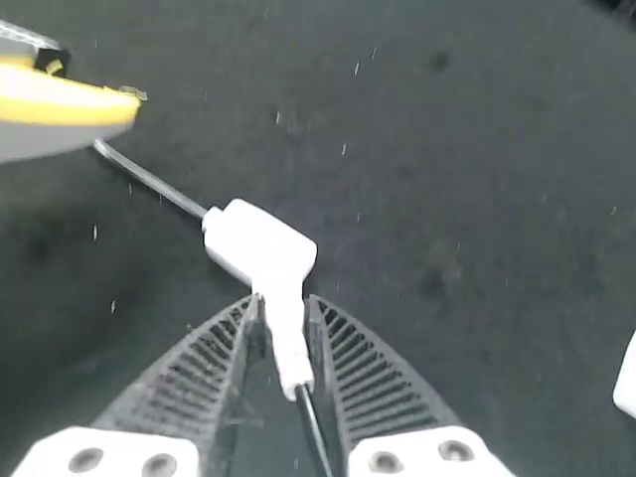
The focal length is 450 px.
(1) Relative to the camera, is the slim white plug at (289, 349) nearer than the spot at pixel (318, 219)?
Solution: yes
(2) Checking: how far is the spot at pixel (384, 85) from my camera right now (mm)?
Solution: 271mm
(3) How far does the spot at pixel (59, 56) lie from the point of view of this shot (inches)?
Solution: 7in
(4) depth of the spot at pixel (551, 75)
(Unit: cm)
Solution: 29cm
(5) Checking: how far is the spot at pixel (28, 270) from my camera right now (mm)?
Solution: 206mm
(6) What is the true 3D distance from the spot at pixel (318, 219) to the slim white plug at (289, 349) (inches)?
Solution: 5in
